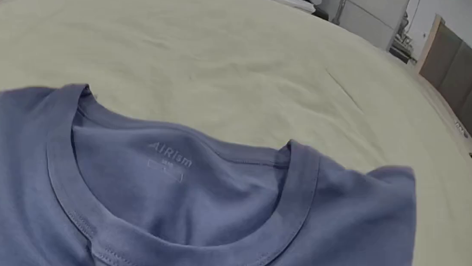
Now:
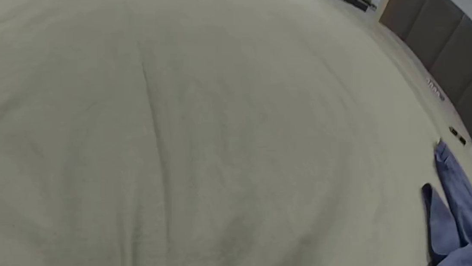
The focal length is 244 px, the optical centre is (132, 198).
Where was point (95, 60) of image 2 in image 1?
[309, 64]
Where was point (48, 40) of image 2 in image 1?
[274, 45]
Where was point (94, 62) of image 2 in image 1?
[310, 66]
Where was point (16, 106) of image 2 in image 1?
[290, 70]
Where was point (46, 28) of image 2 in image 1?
[264, 37]
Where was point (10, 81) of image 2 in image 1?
[275, 57]
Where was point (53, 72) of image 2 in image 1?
[295, 62]
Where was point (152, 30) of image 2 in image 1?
[321, 59]
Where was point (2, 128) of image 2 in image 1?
[291, 76]
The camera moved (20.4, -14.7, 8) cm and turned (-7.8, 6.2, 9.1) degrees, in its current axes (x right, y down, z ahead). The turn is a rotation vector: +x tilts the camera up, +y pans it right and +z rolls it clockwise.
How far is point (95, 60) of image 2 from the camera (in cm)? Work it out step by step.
Match in image 1: (309, 64)
Lens distortion: too large to triangulate
Depth ≈ 15.3 cm
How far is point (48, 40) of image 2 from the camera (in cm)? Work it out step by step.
Match in image 1: (274, 45)
Lens distortion: too large to triangulate
Depth ≈ 16.9 cm
